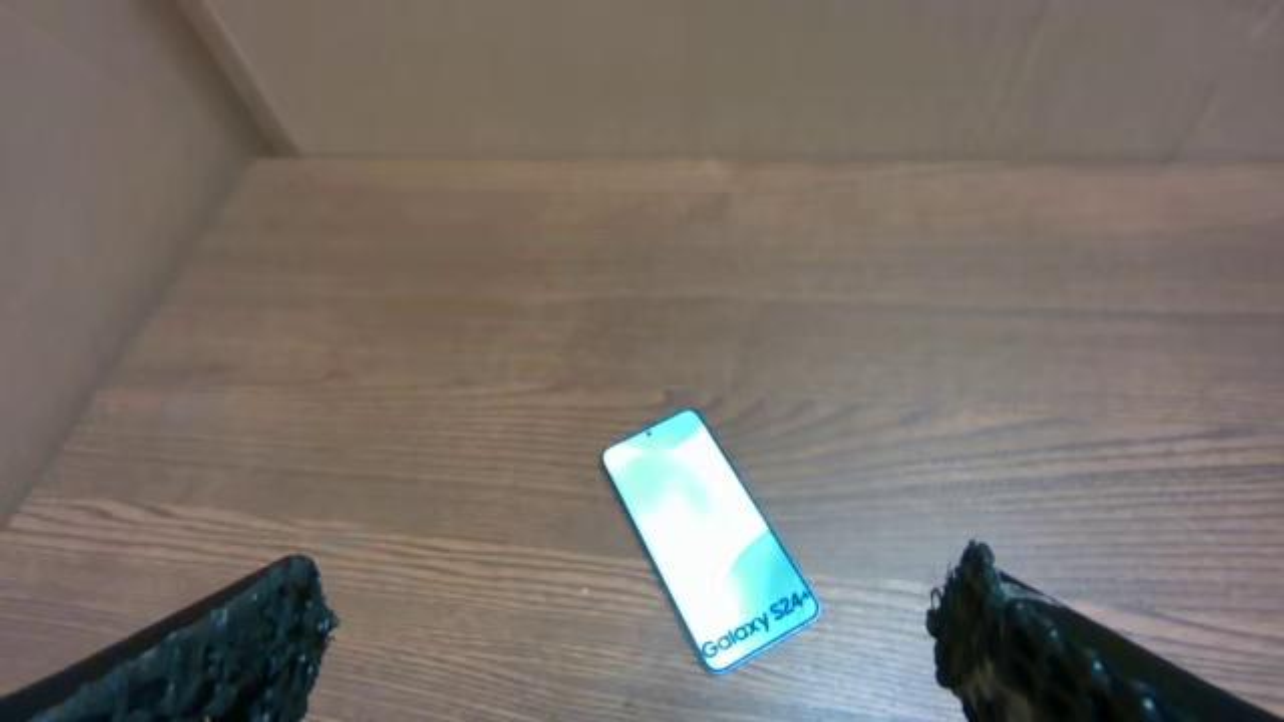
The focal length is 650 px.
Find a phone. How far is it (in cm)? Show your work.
Location: (747, 602)
Edges: (645, 429), (768, 645)
Size in pixels = sqrt((768 - 645)^2 + (645 - 429)^2) = 249 px
Actual size: about 15.4 cm
Depth = focal length * actual size / size in pixels = 650 * 15.4 / 249 = 40.2 cm
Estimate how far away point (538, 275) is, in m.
0.547
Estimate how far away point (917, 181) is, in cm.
55.7
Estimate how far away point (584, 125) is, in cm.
59.0
